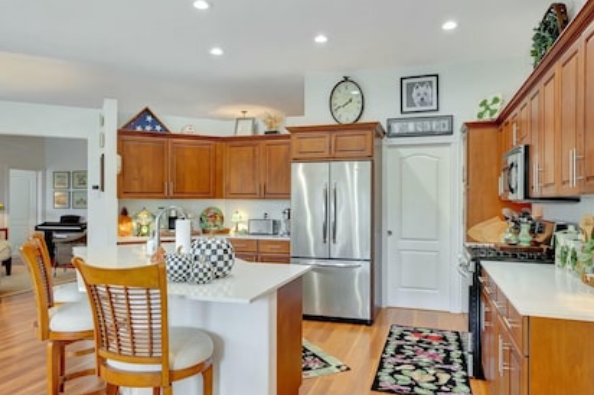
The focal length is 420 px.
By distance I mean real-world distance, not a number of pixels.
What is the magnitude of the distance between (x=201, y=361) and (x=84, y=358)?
2360mm

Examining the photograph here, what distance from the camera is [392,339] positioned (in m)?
4.18

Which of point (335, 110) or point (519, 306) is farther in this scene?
point (335, 110)

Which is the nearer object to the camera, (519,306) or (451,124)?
(519,306)

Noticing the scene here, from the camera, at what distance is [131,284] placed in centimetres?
174

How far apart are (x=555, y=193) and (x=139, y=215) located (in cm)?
508

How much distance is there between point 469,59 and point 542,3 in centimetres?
142

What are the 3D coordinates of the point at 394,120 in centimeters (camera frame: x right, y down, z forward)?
(119, -95, 522)

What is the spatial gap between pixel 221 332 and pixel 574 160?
2041 mm

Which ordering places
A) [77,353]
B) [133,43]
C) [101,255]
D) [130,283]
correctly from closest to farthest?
[130,283], [77,353], [101,255], [133,43]

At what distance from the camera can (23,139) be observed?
9797 mm

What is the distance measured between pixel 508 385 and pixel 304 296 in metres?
2.95

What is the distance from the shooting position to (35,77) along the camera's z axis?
18.3ft

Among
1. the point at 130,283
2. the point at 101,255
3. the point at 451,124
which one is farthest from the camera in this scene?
the point at 451,124

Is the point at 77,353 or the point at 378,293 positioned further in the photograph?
the point at 378,293

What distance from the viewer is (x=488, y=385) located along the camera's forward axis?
3.07 metres

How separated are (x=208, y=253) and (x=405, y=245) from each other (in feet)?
11.4

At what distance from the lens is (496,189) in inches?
178

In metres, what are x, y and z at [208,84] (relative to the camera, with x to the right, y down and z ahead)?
(-1.20, -1.53, 5.67)

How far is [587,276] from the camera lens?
2.36 metres

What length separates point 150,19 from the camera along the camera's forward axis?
3.62 meters

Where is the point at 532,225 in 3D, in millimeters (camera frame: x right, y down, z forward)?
(2068, 242, 3782)

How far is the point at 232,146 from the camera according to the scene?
6020mm
